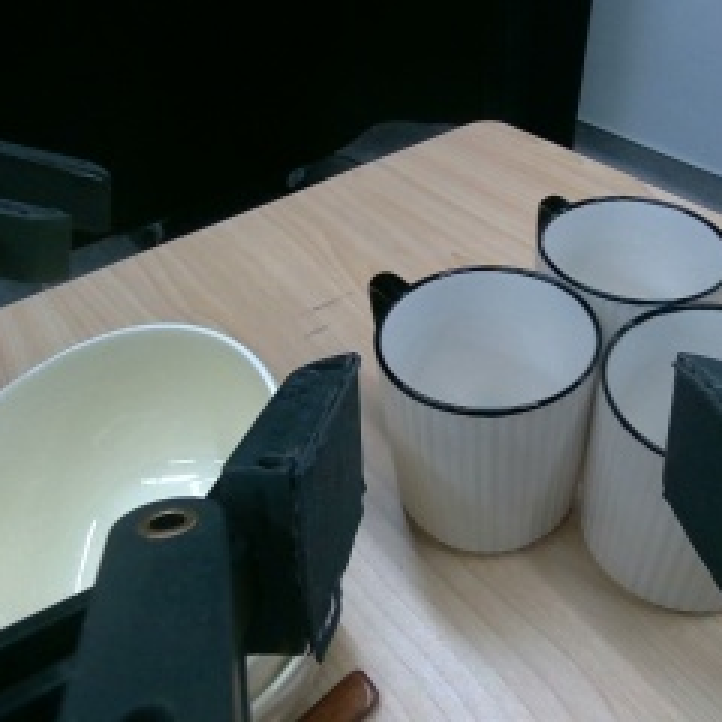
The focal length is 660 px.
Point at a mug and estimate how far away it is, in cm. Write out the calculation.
Location: (488, 335)
Edges: (481, 265), (506, 547)
Apparent size = √((506 - 481)² + (547 - 265)²) = 283 px
Physical size ≈ 12.1 cm
Distance from the camera = focal length × physical size / apparent size = 660 × 12.1 / 283 = 28.2 cm
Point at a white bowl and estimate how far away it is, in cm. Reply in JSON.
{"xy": [106, 434], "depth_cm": 23.6}
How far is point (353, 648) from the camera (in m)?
0.259
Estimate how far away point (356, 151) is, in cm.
179.7
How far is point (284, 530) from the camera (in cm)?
6.9
